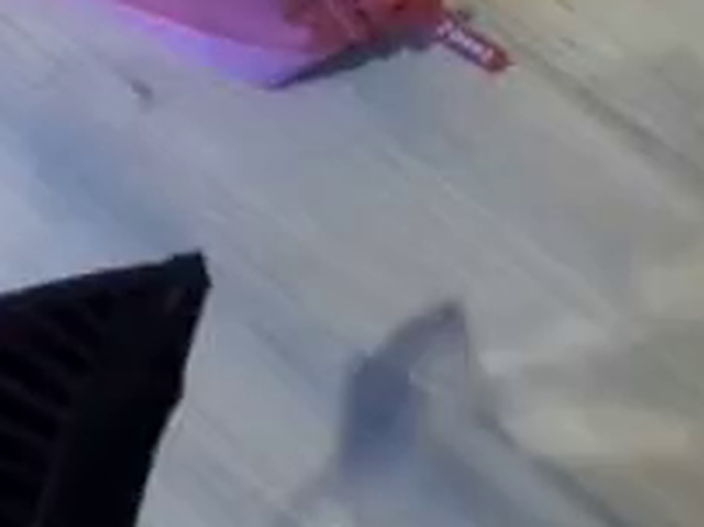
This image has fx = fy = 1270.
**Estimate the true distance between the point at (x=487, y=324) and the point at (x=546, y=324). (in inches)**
0.7 in

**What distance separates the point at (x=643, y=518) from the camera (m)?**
0.357 m

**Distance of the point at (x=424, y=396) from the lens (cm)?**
37.0 cm

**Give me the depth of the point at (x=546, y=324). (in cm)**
36.3 cm

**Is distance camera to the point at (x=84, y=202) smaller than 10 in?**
No

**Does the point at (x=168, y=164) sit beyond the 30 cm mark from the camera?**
Yes

